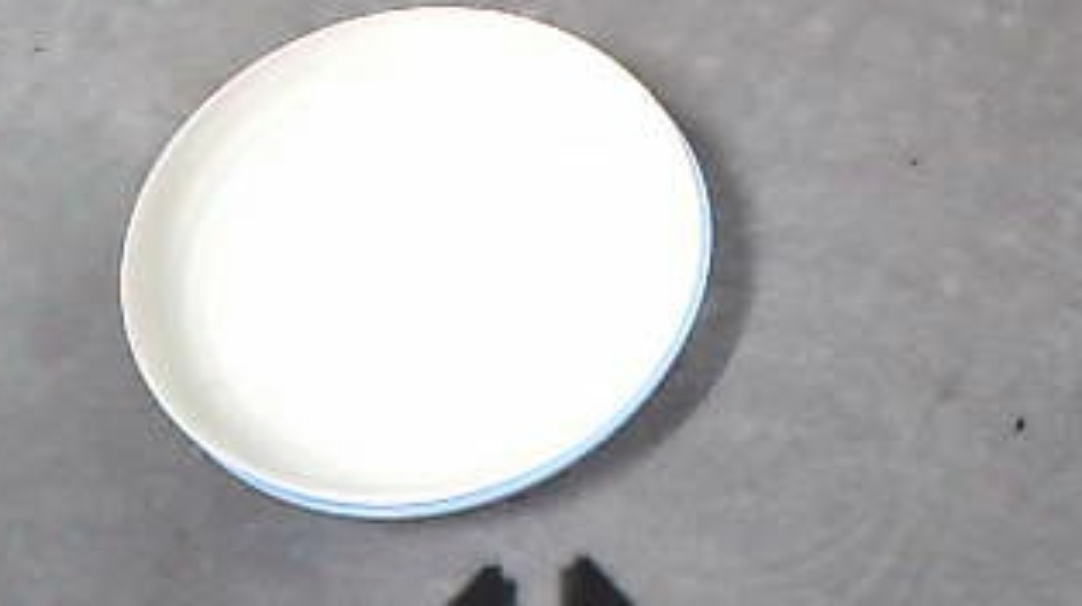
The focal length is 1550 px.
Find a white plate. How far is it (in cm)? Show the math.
Location: (415, 266)
Edges: (218, 458), (613, 63)
Size in pixels = sqrt((613 - 218)**2 + (458 - 63)**2) = 559 px
Real size ~ 19.7 cm
Distance = focal length * real size / size in pixels = 1550 * 19.7 / 559 = 54.6 cm
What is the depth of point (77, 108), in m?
0.644
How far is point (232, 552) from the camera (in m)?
0.517
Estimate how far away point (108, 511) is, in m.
0.535
